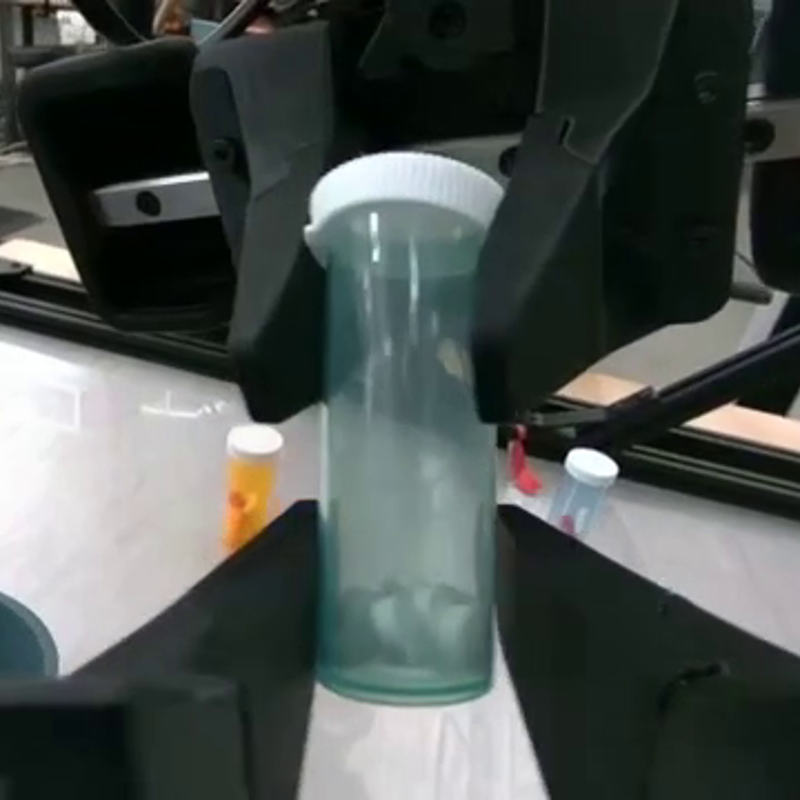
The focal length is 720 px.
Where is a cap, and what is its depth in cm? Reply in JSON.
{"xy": [405, 185], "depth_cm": 9.0}
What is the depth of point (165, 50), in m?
0.15
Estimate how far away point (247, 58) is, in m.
0.13
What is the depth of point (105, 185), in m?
0.16
